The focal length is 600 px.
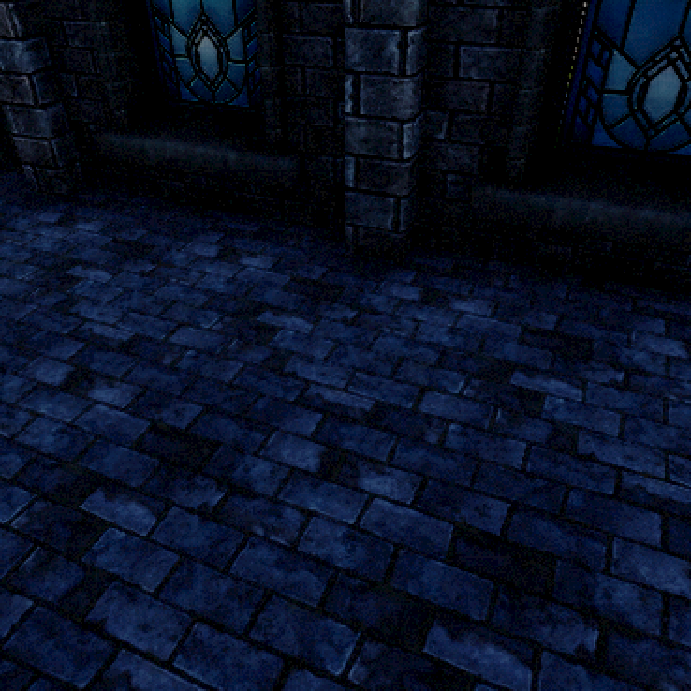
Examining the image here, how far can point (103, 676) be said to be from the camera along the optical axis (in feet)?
6.36

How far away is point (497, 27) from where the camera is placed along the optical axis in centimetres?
335

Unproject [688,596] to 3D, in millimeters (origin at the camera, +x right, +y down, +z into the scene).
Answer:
(1224, 901, 2178)

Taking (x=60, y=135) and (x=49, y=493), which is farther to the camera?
(x=60, y=135)

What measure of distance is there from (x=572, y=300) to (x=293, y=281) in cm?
176

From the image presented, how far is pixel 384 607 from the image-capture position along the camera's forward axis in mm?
2136

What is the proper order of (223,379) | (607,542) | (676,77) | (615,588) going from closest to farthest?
(615,588), (607,542), (223,379), (676,77)

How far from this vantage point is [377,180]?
3853mm

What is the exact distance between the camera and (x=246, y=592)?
218 cm

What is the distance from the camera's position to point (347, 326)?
11.6 ft

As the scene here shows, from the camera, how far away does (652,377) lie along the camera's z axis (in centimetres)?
315

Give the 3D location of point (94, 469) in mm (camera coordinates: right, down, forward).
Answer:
(-1130, 557, 2651)

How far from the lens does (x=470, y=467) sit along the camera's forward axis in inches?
105

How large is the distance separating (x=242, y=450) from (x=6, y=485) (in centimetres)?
103

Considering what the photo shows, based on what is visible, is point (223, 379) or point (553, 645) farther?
point (223, 379)

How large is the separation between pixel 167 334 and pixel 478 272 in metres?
2.04

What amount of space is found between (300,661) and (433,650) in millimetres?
447

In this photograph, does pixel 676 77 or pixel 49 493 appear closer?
pixel 49 493

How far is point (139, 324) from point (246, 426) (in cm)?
114

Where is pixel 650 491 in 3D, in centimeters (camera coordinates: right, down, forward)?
(128, 62, 256)

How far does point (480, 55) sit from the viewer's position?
3466 mm

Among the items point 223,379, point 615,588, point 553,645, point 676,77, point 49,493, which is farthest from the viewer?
point 676,77

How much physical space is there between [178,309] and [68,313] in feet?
2.24
